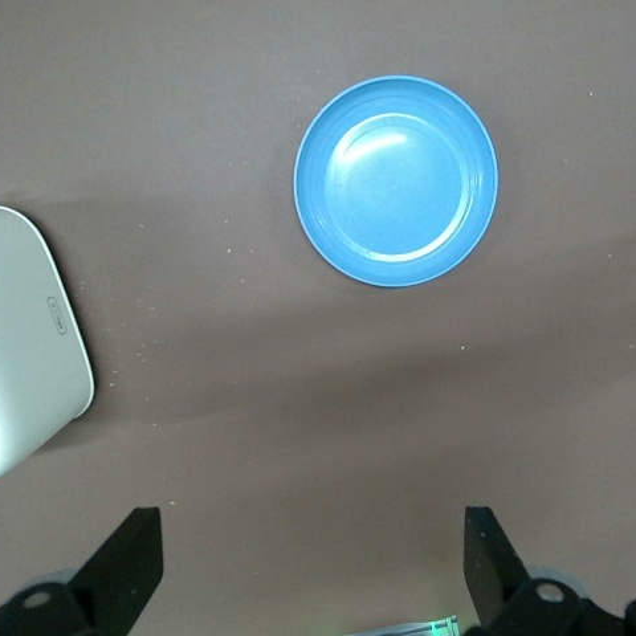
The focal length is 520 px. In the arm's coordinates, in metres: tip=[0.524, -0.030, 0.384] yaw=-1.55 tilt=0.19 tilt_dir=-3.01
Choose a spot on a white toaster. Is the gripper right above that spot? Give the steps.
White toaster: pixel (5, 374)
Going straight down, the gripper lands at: (328, 282)
Gap right in the picture ≈ -0.257 m
Gap up in the picture ≈ -0.040 m
Picture right, in the arm's axes = (cos(yaw), sin(yaw)) = (cos(-1.55), sin(-1.55)) = (0.021, -1.000)
Picture up, in the arm's axes = (-sin(yaw), cos(yaw)) = (1.000, 0.021)
Move = gap right × picture right + gap up × picture up = -0.257 × (0.021, -1.000) + (-0.040) × (1.000, 0.021) = (-0.045, 0.256) m
New position = tip + move = (0.524, -0.030) + (-0.045, 0.256) = (0.479, 0.226) m
Length of the move = √((-0.045)² + 0.256²) = 0.260 m
Lined up (within 0.02 m)? 0.260 ≥ 0.02, so no
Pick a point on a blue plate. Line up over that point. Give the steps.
Blue plate: pixel (394, 175)
Going straight down, the gripper lands at: (328, 282)
Gap right in the picture ≈ 0.067 m
Gap up in the picture ≈ 0.107 m
Picture right, in the arm's axes = (cos(yaw), sin(yaw)) = (cos(-1.55), sin(-1.55)) = (0.021, -1.000)
Picture up, in the arm's axes = (-sin(yaw), cos(yaw)) = (1.000, 0.021)
Move = gap right × picture right + gap up × picture up = 0.067 × (0.021, -1.000) + 0.107 × (1.000, 0.021) = (0.108, -0.065) m
New position = tip + move = (0.524, -0.030) + (0.108, -0.065) = (0.632, -0.095) m
Length of the move = √(0.108² + (-0.065)²) = 0.126 m
Lined up already (within 0.02 m)? 0.126 ≥ 0.02, so no
